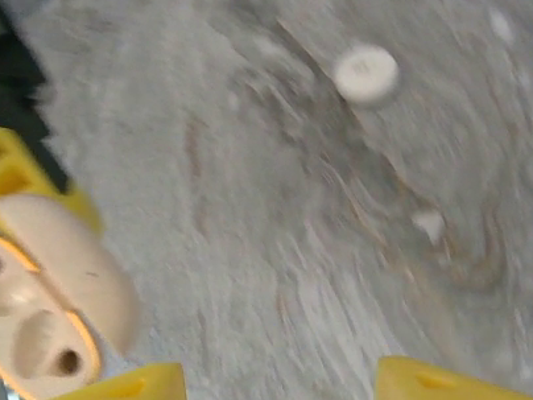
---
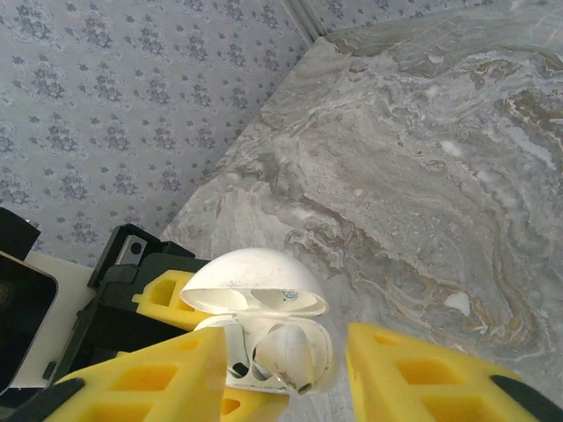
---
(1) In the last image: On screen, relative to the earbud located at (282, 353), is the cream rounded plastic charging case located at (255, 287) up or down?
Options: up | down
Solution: up
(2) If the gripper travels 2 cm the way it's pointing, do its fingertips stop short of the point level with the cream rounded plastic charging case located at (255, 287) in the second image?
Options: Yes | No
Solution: No
